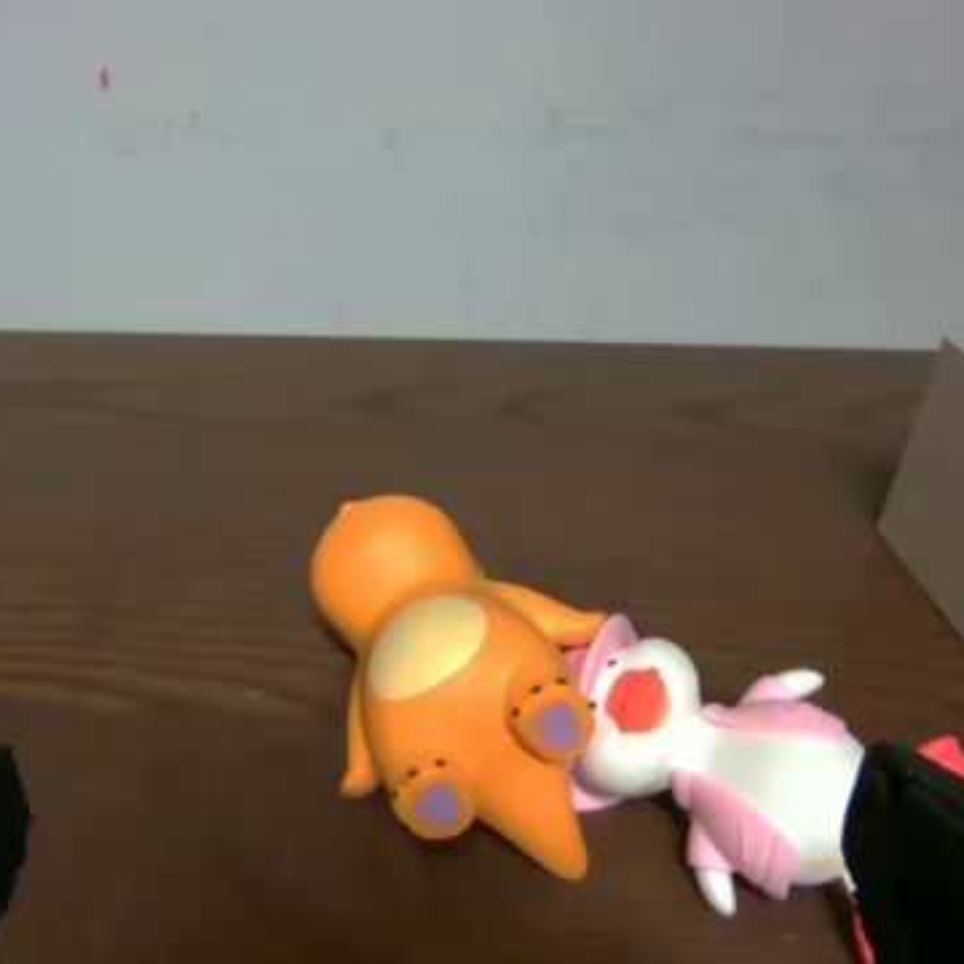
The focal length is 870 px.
Q1. Determine how far the end effector tips are from the white duck toy located at x=756, y=761.
A1. 196 millimeters

Q2. fingertips—the orange toy located at x=472, y=721 distance?
A2. 154 millimeters

